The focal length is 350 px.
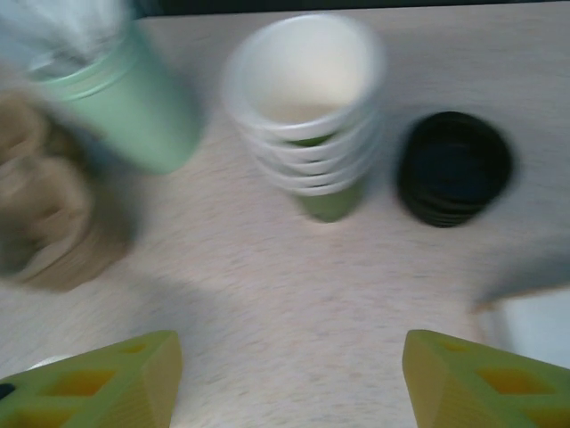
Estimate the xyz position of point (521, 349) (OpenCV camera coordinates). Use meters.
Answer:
(0.160, 0.090, 0.235)

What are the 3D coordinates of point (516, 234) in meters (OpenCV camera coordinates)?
(0.207, 0.016, 0.311)

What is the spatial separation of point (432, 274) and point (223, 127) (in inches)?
11.31

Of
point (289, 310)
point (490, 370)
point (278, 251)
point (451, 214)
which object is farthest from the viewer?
point (278, 251)

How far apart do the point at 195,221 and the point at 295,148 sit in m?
0.212

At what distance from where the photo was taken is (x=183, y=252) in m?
0.373

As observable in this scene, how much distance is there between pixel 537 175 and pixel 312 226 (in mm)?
220

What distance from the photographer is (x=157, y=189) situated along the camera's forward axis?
0.412 meters

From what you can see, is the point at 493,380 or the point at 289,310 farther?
the point at 289,310

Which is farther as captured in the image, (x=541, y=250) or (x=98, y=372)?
(x=541, y=250)

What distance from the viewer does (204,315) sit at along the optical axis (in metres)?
0.342

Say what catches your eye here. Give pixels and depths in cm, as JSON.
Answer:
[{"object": "black ribbed lids", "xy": [454, 169], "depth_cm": 29.9}]

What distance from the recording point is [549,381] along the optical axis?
64mm

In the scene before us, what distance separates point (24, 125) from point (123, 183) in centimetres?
11.6

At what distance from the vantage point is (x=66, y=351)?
35.7 centimetres

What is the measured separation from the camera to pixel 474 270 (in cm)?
30.7

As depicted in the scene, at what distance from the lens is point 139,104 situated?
0.328 meters

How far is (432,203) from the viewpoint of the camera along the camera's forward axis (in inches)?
11.04
